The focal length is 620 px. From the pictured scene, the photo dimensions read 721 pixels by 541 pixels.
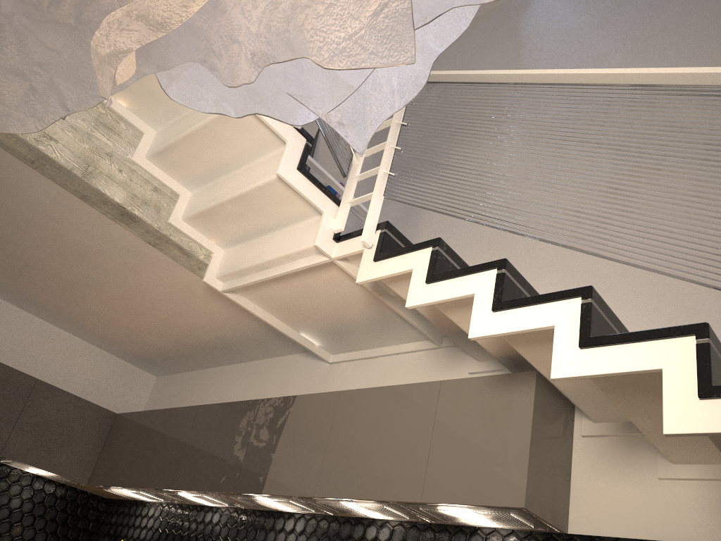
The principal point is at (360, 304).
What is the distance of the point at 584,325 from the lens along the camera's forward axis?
174 cm

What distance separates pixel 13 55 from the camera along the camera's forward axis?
2.44 feet

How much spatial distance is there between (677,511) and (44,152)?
2.90m

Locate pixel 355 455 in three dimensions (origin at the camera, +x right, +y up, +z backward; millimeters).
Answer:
(-21, -678, -2808)

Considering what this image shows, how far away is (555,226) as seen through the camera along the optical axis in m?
1.92

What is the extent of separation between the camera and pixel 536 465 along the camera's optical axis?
90.0 inches

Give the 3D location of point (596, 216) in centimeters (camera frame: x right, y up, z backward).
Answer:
(70, 26, -184)

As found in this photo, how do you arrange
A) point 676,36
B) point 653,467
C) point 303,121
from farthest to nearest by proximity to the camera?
point 676,36, point 653,467, point 303,121

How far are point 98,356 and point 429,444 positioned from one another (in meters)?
3.27

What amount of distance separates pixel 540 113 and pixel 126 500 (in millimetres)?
3893

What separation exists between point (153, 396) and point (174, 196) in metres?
2.41

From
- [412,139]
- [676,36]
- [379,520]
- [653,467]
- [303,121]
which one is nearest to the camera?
[303,121]

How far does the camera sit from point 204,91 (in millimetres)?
874

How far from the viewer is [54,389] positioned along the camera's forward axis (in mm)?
4233

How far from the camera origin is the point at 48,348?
4591 millimetres

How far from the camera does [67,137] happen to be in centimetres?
280

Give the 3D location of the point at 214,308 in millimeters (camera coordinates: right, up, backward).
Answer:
(-881, -25, -3761)

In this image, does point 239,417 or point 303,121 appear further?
point 239,417

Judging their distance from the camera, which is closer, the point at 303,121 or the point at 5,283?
the point at 303,121

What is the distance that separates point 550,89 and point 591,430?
1.33 m

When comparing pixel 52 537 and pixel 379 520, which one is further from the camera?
pixel 52 537

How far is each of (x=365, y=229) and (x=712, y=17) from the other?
7.37ft

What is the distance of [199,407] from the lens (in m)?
3.85
